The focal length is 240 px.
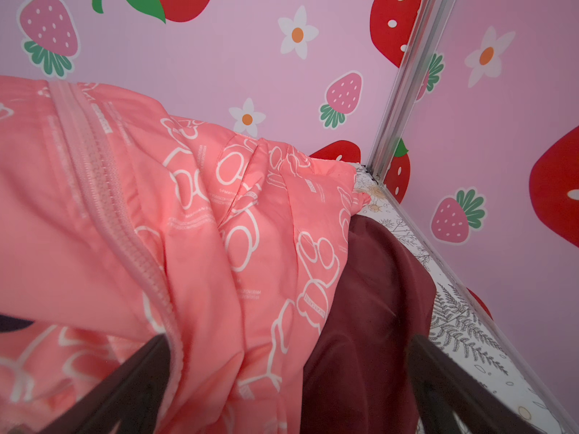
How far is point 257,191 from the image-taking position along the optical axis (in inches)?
6.74

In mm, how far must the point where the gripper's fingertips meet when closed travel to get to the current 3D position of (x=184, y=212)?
86

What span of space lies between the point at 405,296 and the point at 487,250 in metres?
0.170

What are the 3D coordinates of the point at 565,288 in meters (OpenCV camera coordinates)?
(0.263, 0.064, 0.234)

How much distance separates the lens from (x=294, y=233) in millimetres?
178

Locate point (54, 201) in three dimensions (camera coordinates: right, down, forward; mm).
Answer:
(-102, -6, 105)

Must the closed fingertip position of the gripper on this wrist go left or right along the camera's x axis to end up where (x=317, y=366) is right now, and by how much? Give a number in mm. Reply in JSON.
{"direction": "right", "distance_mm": 20}

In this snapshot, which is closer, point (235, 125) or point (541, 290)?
point (541, 290)

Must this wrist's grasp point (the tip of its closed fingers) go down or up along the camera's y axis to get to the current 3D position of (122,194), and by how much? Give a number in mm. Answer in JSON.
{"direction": "up", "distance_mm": 59}

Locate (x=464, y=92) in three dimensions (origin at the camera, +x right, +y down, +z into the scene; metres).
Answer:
(0.241, -0.160, 0.333)

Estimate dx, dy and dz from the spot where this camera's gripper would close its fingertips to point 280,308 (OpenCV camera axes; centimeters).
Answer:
(-0.3, -0.3, 3.5)

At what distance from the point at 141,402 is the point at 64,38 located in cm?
47.3

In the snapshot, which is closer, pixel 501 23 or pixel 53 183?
pixel 53 183

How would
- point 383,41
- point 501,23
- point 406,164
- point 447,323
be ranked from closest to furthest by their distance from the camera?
point 447,323 → point 501,23 → point 383,41 → point 406,164

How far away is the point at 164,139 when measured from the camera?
6.26 inches

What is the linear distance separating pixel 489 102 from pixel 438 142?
8.3 cm

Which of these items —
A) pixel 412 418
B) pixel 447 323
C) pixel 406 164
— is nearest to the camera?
pixel 412 418

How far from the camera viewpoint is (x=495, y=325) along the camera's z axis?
30.0cm

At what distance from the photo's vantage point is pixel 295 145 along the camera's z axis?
477 millimetres

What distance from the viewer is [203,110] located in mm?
416

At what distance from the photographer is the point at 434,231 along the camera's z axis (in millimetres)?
390

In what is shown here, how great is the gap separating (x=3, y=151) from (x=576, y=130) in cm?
40.8

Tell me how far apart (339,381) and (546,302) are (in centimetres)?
24.5

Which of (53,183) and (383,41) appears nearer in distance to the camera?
(53,183)

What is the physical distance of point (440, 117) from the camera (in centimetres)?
37.2

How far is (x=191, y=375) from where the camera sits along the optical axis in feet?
0.334

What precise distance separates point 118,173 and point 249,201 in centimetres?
7.3
